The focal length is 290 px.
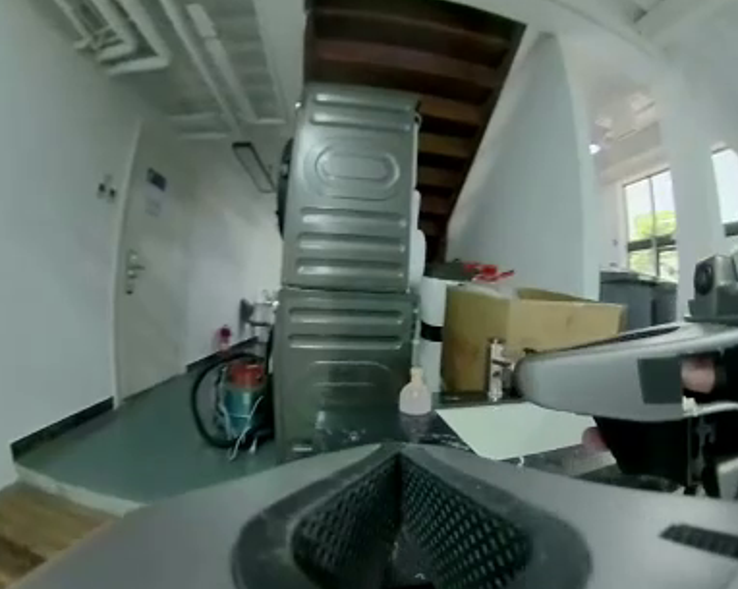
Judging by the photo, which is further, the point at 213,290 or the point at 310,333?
the point at 213,290

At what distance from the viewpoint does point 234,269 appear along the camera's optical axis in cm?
399.8

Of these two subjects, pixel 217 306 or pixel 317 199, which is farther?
pixel 217 306

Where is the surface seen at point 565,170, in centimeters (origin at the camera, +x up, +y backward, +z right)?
(64.3, -123.6, 98.2)

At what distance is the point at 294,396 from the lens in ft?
3.411

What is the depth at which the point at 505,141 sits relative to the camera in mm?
1795

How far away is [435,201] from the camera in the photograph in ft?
8.005

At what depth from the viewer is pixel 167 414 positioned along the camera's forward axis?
1841mm

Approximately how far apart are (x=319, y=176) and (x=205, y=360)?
3.090 m

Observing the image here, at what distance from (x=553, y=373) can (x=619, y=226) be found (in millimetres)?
5264

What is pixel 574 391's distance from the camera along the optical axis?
0.351 ft

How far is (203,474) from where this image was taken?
4.169 ft

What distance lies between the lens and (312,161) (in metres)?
1.046

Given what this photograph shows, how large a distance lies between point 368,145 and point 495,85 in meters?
1.250

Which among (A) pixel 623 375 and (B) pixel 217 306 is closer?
(A) pixel 623 375

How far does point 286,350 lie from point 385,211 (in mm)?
628

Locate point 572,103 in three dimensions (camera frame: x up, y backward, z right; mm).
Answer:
(992, -1130, 1009)

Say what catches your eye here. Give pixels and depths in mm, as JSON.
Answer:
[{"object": "small bottle", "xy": [416, 404], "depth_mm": 657}]
